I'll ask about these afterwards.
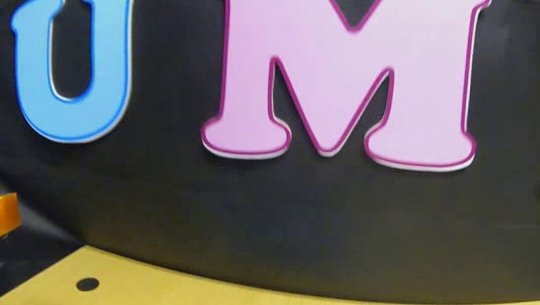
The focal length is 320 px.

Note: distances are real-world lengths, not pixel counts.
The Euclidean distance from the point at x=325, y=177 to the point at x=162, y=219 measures 31.1 centimetres.
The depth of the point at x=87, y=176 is 53.3 centimetres.
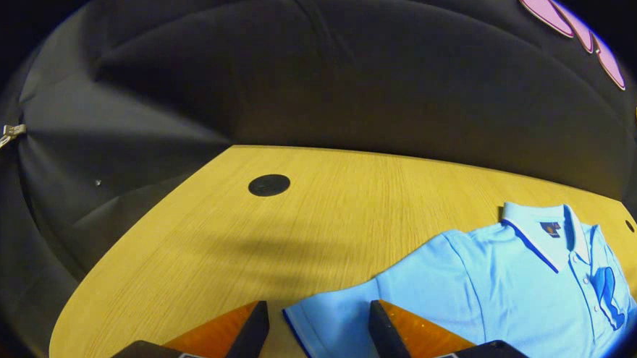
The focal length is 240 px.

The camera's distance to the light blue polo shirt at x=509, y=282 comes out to 13.2 centimetres.
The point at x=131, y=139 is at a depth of 29.7 centimetres.
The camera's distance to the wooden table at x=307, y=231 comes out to 21.1 centimetres.
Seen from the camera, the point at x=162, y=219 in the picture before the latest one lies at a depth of 53.6 centimetres.
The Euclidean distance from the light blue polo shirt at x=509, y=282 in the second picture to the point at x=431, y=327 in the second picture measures 11.9 centimetres.
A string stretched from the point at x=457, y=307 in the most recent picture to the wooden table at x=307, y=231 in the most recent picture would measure 15.3 centimetres.
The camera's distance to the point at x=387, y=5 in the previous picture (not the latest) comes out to 32.4 centimetres.
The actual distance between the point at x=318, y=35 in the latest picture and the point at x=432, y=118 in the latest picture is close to 18.8 centimetres.
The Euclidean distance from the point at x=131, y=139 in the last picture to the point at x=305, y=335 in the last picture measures 41.2 centimetres.
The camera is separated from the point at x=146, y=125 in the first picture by 44.5 centimetres.
